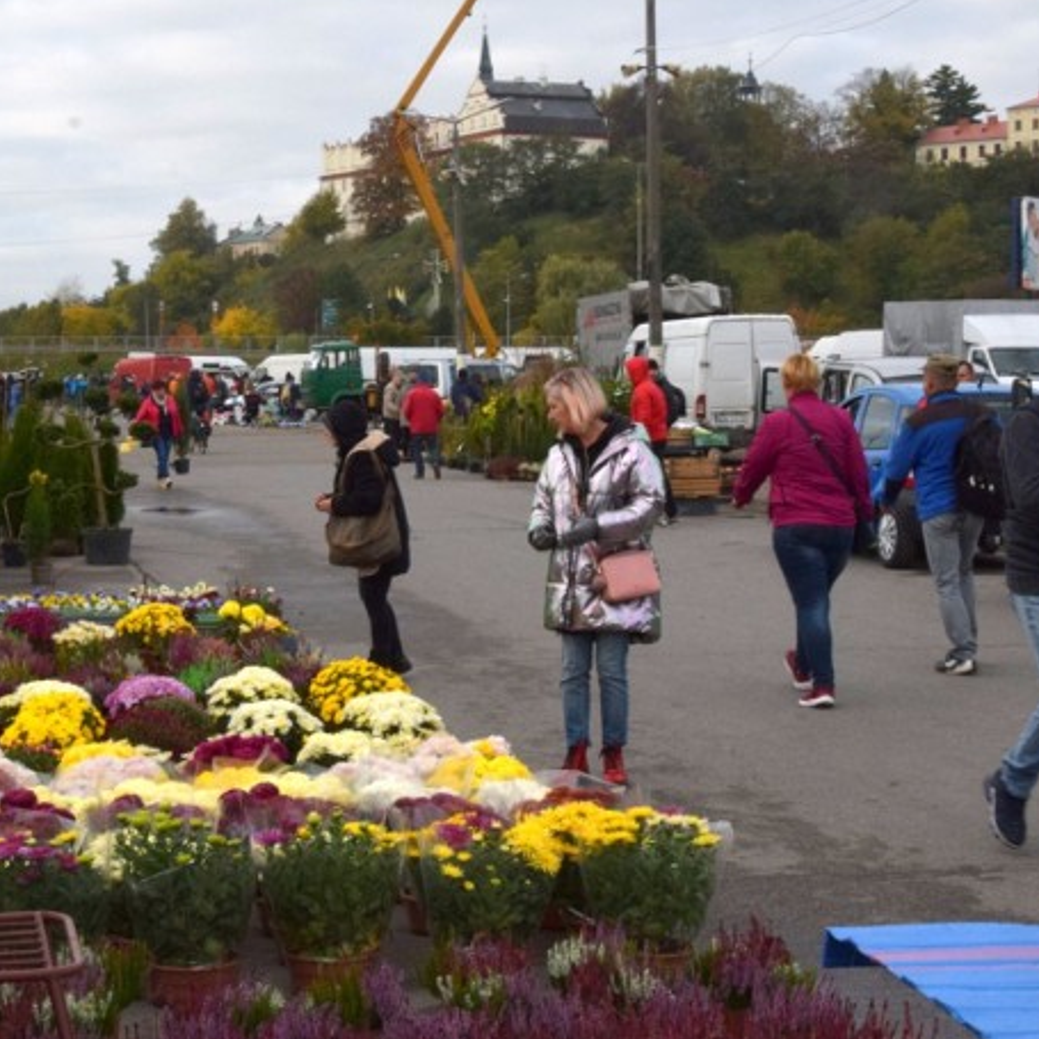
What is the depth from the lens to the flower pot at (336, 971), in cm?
621.5
